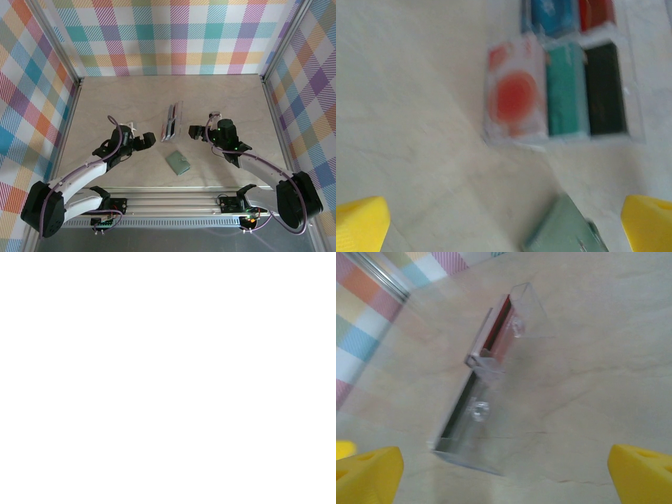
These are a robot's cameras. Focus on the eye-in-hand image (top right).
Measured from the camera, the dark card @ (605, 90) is 19.6cm away.
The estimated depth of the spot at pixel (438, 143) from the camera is 19.5cm.
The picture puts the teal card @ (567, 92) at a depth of 19.6cm.
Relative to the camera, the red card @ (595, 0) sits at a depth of 21.3cm.
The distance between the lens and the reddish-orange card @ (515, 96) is 20.7cm.
